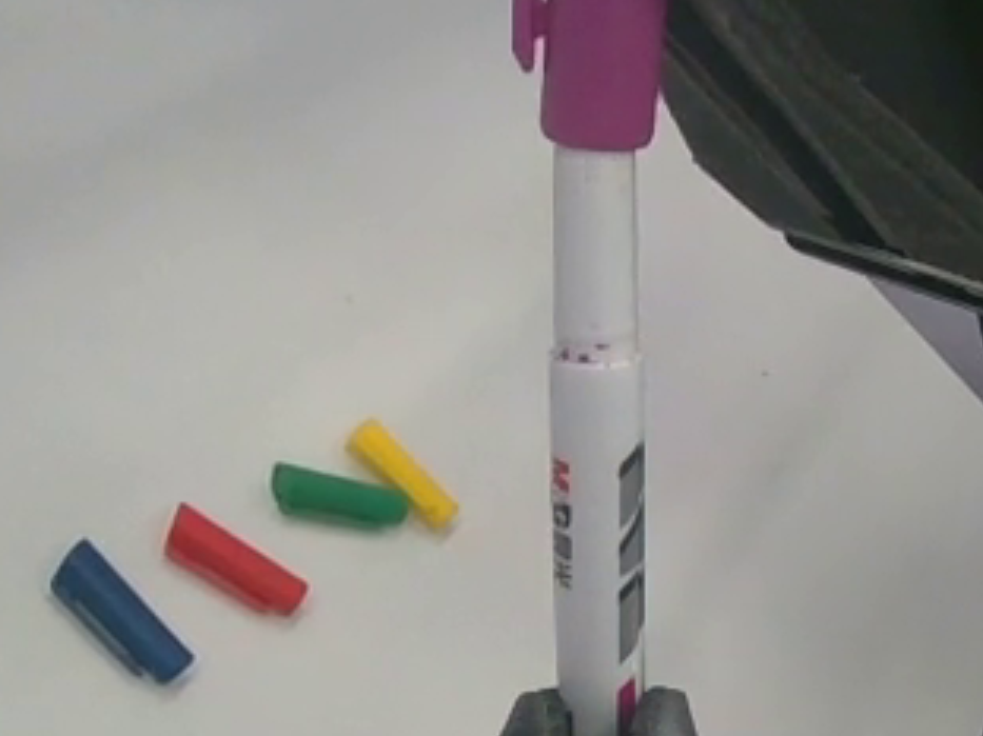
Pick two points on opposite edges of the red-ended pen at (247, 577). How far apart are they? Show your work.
Actual size ≈ 4.0 cm
Endpoints: (172, 527), (296, 609)
Apparent size = √((296 − 172)² + (609 − 527)²) = 149 px
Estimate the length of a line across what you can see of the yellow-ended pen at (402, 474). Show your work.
Actual size ≈ 4.2 cm
Endpoints: (357, 429), (451, 523)
Apparent size = √((451 − 357)² + (523 − 429)²) = 133 px
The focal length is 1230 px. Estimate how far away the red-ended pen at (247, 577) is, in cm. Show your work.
Depth = focal length × actual size / apparent size = 1230 × 4.0 / 149 = 33.0 cm
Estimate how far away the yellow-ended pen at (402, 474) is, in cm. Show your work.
Depth = focal length × actual size / apparent size = 1230 × 4.2 / 133 = 38.8 cm
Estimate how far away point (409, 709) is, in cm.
35.7
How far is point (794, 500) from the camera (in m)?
0.522
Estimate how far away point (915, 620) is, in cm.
53.4
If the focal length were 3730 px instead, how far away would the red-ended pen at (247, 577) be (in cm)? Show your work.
Depth = focal length × actual size / apparent size = 3730 × 4.0 / 149 = 100.1 cm
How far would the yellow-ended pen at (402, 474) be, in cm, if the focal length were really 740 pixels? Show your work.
Depth = focal length × actual size / apparent size = 740 × 4.2 / 133 = 23.4 cm
